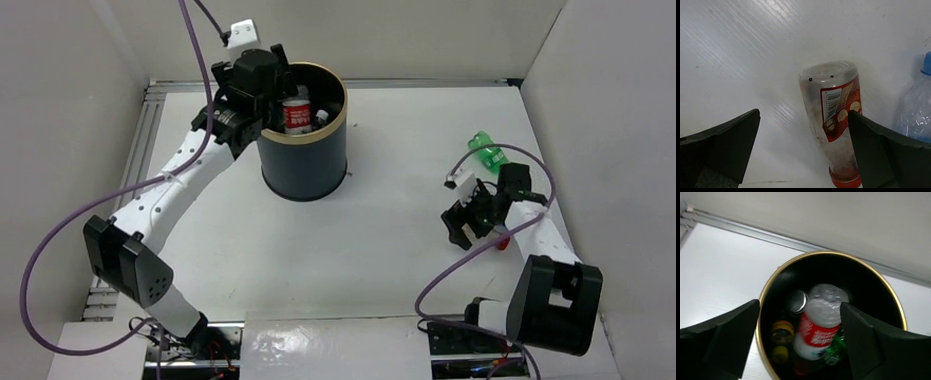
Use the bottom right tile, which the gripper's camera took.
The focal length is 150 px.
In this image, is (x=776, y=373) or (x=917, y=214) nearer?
(x=776, y=373)

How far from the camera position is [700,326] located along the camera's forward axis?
8.3 centimetres

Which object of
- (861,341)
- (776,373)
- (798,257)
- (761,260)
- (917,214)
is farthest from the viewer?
(761,260)

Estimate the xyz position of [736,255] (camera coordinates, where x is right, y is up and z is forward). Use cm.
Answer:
(-22.6, 10.3, 50.0)

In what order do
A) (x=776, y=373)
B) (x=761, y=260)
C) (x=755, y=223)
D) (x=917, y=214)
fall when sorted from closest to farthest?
(x=776, y=373), (x=917, y=214), (x=761, y=260), (x=755, y=223)

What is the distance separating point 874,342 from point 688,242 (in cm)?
60.2

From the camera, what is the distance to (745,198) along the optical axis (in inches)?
18.19

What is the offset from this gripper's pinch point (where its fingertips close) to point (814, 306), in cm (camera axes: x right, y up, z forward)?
(2.1, -1.5, 10.5)

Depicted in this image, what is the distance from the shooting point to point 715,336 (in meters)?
0.080

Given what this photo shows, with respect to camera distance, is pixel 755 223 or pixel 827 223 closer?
pixel 827 223

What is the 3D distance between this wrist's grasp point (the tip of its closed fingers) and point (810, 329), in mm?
114

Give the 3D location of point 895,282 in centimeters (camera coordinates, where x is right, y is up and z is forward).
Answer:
(34.7, 1.8, 59.0)

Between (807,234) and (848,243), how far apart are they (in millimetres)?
147

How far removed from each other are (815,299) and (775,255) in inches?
12.49

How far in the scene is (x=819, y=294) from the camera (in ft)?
0.901

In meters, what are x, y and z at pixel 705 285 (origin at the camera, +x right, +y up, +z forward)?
(-0.292, 0.007, 0.447)

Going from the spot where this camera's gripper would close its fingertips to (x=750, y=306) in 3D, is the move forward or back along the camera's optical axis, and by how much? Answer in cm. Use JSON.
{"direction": "back", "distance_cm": 2.2}

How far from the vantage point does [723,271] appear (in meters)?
0.473

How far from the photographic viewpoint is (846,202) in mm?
411

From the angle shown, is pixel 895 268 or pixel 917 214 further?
pixel 895 268

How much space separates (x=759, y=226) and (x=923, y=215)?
50.6cm

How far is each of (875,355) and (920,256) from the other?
60.2cm

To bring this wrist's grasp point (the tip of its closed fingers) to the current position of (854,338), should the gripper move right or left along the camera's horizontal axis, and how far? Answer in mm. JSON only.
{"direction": "right", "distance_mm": 40}

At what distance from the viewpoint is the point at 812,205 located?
43.8 cm

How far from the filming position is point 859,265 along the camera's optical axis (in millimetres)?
257

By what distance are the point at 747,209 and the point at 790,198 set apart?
0.158 meters

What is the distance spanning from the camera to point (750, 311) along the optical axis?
12.8cm
